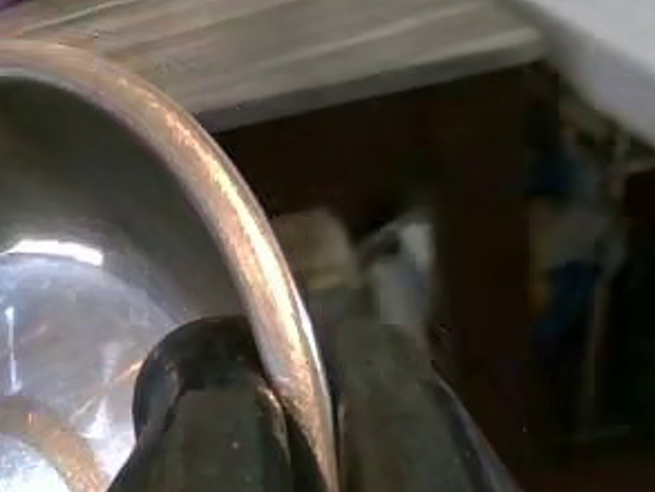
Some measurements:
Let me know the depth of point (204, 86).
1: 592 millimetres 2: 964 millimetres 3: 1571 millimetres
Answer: 1
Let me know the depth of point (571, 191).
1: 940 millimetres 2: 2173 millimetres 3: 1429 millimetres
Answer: 1
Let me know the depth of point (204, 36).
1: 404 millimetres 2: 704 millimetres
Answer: 2
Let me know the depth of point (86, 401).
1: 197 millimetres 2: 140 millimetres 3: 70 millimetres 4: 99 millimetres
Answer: 2
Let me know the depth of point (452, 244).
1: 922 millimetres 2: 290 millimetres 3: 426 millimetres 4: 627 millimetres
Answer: 4
